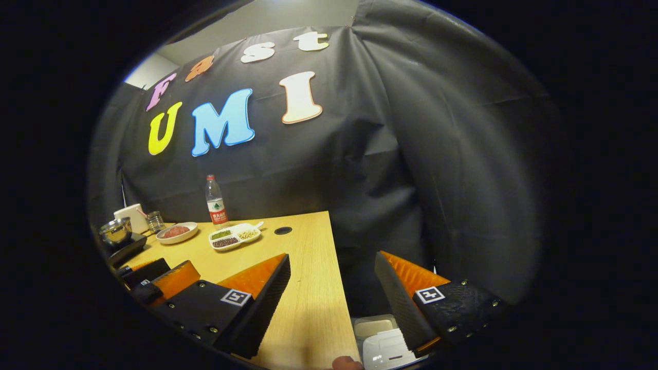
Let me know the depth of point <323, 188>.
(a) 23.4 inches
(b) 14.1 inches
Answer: (a) 23.4 inches
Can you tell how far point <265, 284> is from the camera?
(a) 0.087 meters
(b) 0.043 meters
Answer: (a) 0.087 meters
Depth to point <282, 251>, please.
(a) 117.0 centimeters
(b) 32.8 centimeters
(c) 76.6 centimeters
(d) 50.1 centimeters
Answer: (b) 32.8 centimeters
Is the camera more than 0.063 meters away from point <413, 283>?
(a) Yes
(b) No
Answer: (a) Yes
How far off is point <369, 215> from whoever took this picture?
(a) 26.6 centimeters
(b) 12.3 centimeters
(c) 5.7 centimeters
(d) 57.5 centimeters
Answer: (d) 57.5 centimeters
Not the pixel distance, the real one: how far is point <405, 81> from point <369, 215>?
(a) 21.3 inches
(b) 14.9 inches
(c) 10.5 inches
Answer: (a) 21.3 inches
